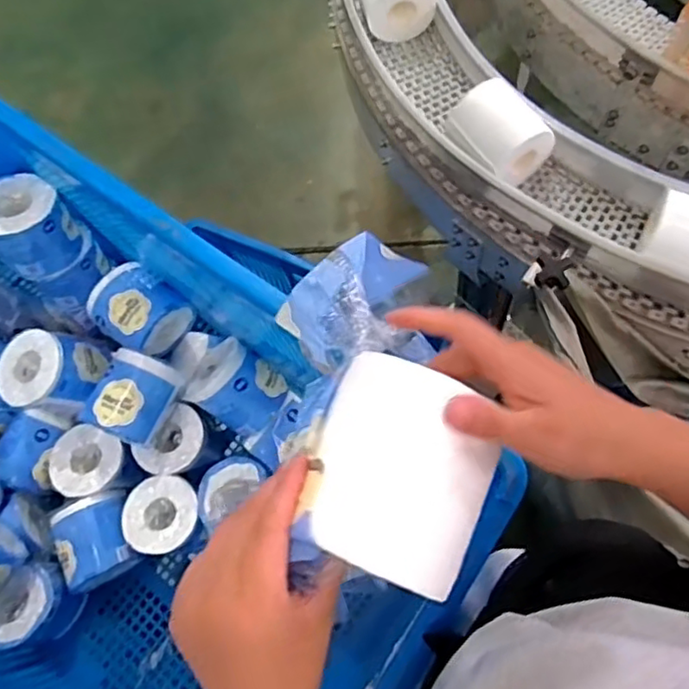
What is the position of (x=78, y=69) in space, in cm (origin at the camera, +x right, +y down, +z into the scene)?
(-84.8, -88.8, 196.3)

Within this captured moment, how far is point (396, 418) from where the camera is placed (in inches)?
13.27

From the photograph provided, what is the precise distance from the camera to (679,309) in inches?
28.77

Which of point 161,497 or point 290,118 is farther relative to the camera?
point 290,118

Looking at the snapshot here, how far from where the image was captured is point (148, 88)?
1.879 metres

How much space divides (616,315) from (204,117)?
1537mm

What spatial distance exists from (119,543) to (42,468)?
16.7cm

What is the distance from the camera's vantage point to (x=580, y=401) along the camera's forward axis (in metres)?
0.319

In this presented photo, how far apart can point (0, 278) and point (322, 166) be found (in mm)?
1058

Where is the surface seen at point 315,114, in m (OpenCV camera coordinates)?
(-0.085, -0.681, 1.749)

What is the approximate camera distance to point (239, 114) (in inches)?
72.56

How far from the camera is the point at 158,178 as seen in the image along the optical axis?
1968mm

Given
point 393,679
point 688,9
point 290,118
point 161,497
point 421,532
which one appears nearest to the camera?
point 421,532

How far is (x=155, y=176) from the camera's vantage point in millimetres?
1971

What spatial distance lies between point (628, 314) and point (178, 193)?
5.200 ft

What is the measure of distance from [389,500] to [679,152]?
2.676ft

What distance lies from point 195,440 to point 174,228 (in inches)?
17.69

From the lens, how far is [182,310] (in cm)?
92.0

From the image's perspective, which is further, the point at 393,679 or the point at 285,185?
the point at 285,185

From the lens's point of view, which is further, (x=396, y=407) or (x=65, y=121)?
(x=65, y=121)

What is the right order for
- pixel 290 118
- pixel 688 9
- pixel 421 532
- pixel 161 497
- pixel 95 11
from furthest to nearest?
pixel 95 11 → pixel 290 118 → pixel 161 497 → pixel 688 9 → pixel 421 532

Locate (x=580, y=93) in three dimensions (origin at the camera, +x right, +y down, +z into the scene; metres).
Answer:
(0.395, -0.419, 0.945)

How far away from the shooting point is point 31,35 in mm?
2173
